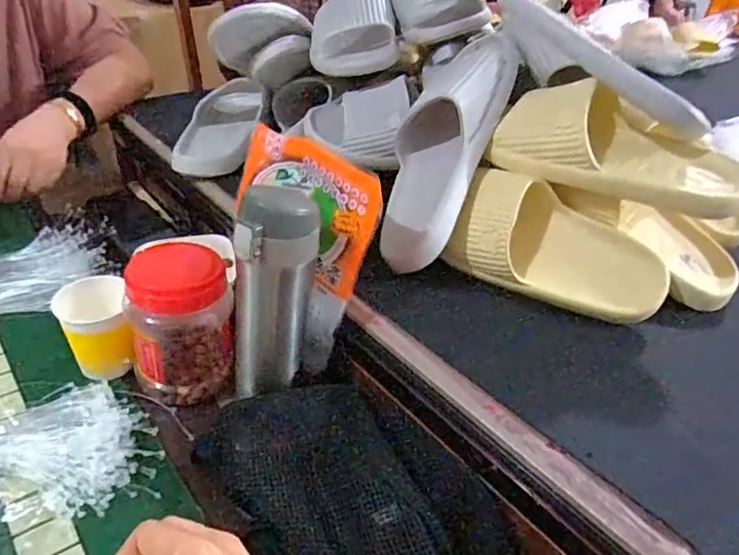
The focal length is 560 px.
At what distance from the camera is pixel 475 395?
0.442 metres

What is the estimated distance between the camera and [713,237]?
57.2 cm

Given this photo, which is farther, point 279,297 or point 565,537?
point 279,297

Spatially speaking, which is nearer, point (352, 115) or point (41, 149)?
point (352, 115)

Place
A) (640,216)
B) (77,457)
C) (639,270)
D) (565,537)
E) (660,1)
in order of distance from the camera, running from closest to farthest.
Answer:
1. (565,537)
2. (77,457)
3. (639,270)
4. (640,216)
5. (660,1)

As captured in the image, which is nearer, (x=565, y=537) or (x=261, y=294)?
(x=565, y=537)

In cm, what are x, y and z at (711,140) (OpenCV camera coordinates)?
(53.8, -21.6, 88.5)

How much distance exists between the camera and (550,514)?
0.396 metres

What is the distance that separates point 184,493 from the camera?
0.468 m

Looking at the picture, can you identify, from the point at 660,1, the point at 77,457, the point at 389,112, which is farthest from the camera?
the point at 660,1

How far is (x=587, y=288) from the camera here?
0.535 meters

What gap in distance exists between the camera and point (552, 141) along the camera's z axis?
1.657 feet

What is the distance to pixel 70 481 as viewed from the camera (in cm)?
45.0

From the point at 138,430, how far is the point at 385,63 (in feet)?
1.558

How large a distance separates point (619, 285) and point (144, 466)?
0.452 metres

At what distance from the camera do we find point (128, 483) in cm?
46.3

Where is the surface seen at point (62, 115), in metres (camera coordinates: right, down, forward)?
(-0.418, -0.220, 0.767)

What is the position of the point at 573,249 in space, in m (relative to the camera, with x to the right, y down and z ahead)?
(0.195, -0.027, 0.538)

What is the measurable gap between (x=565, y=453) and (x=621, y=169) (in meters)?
0.257

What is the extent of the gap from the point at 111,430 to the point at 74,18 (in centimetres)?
69.9

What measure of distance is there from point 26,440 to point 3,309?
0.216m

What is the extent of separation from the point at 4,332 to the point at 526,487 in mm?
540

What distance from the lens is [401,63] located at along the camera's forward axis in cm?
71.2
